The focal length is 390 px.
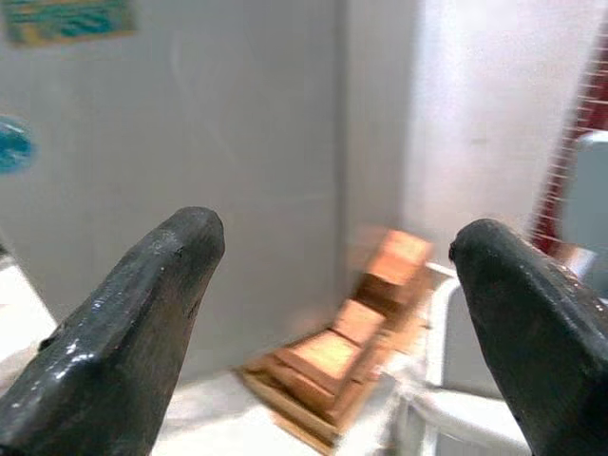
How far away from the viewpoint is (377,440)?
81.6 centimetres

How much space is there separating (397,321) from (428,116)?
0.520 metres

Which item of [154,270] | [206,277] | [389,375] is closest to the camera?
[154,270]

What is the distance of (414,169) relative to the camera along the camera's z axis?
0.968 metres

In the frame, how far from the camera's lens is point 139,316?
0.061 metres

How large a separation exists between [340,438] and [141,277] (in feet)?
2.909

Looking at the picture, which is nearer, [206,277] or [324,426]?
[206,277]

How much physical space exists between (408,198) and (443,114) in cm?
23.6

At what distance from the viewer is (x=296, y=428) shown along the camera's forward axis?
33.23 inches

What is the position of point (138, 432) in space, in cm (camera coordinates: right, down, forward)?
(-2.8, 3.6, 6.6)

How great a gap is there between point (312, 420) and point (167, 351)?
84.0cm

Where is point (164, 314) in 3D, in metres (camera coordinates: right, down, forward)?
(-0.025, 0.017, 0.070)

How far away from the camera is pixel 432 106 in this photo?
0.872 metres

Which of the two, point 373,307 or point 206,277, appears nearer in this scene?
point 206,277

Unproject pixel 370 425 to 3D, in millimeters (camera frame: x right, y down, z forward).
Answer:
(151, 446, 842)

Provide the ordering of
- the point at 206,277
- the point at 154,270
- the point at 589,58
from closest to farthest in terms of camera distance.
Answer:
the point at 154,270 < the point at 206,277 < the point at 589,58

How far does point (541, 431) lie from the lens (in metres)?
0.069

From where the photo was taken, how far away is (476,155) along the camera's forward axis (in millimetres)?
873

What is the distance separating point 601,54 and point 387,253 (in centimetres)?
57.0

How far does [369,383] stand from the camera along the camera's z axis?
90.6 centimetres

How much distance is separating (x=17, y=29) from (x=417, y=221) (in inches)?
35.85

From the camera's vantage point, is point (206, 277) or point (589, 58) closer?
point (206, 277)

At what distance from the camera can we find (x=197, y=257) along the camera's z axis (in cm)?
8.5
